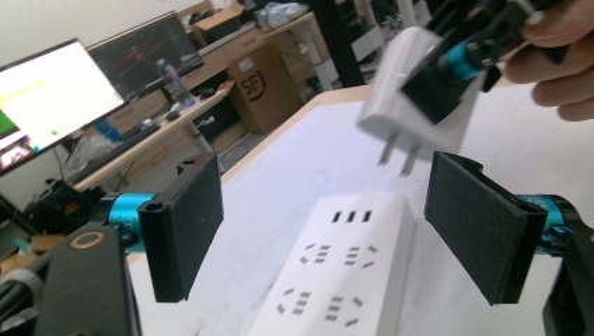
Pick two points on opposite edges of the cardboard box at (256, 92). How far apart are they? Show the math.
Physical size: about 57.8 cm
Opposite edges: (234, 103), (289, 76)
Size in pixels = sqrt((289 - 234)^2 + (103 - 76)^2) = 61 px
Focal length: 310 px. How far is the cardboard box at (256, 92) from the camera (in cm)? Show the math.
Depth = focal length * physical size / size in pixels = 310 * 57.8 / 61 = 293.7 cm
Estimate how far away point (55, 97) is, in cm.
137.5
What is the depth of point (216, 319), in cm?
27.0
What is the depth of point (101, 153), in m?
1.486
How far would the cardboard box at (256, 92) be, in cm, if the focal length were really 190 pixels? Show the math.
Depth = focal length * physical size / size in pixels = 190 * 57.8 / 61 = 180.0 cm
